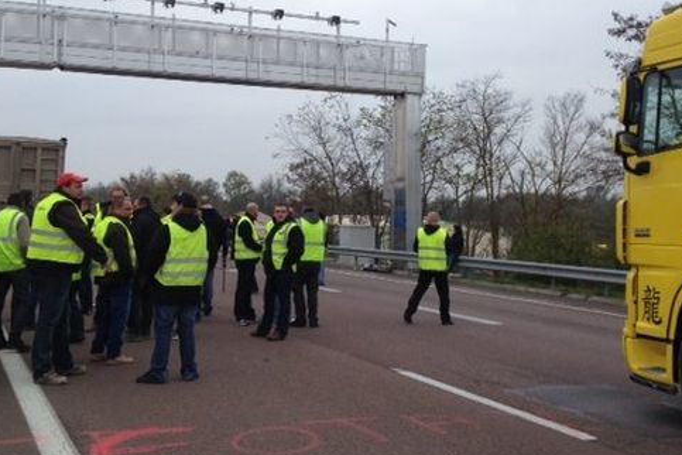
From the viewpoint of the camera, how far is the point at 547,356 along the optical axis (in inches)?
421

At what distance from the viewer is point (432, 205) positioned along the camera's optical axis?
128ft

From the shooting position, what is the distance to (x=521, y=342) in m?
11.9

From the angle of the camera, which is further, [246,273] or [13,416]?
[246,273]

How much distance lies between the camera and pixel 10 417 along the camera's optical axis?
23.6ft

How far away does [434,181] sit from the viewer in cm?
3768

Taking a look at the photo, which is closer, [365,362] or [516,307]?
[365,362]

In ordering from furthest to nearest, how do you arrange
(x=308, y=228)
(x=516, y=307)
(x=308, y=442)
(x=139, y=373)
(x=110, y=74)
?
(x=110, y=74) → (x=516, y=307) → (x=308, y=228) → (x=139, y=373) → (x=308, y=442)

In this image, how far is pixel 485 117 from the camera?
120 feet

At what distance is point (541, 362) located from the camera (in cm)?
1025

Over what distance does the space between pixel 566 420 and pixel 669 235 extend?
1691 mm

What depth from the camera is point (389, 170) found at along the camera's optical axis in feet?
102

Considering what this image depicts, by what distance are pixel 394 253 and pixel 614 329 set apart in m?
13.9

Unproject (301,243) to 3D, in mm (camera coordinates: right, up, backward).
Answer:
(-520, -213, -11872)

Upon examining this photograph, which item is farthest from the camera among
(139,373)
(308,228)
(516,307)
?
(516,307)

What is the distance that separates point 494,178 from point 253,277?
78.5 feet

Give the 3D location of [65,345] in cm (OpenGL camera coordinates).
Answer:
(-270, -115, -892)

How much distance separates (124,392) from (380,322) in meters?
6.37

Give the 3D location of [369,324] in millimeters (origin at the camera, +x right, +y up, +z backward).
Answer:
(435, -1486, -13839)

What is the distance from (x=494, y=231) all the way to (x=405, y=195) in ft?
24.1

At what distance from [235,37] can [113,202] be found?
55.6 ft

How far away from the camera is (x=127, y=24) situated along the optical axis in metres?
25.7

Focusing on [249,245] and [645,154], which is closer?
[645,154]
